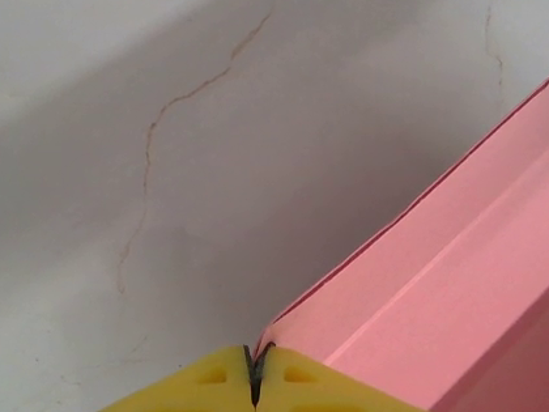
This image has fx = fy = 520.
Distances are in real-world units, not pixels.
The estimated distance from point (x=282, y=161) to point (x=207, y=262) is 5.0cm.
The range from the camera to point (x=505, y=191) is 14.2cm.
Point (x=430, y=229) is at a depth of 11.6cm.
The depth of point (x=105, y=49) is 19.3cm.
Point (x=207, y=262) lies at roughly 19.5cm from the camera.
